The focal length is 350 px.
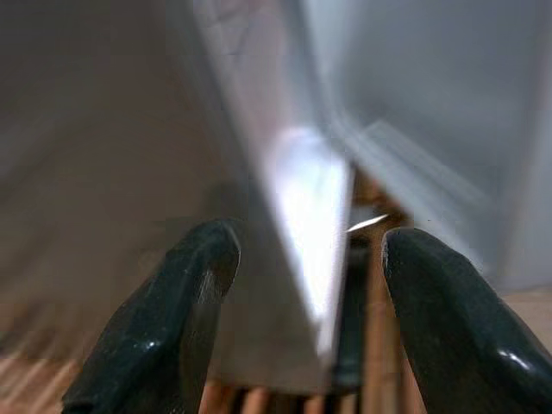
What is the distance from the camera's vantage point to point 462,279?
0.222 ft

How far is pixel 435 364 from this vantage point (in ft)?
0.228

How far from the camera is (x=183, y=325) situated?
0.063m

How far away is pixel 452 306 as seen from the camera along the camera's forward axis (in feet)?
0.215

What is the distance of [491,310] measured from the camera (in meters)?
0.060

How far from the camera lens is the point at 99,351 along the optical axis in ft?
0.188

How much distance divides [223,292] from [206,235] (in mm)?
19

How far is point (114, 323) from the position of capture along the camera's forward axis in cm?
6.1

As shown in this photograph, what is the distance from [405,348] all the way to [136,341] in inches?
2.36

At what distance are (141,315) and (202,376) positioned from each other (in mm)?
25

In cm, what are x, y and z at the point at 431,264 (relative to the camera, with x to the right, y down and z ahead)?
(3.3, 1.2, 7.5)

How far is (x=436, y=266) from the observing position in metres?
0.074

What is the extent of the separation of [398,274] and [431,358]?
0.073 feet

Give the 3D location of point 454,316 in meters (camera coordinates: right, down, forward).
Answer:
(0.033, 0.020, 0.064)

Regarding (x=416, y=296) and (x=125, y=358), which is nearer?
(x=125, y=358)

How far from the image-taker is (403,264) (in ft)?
0.283

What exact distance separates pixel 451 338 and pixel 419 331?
12 mm

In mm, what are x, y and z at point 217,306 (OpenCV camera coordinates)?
(-15, 25, 88)
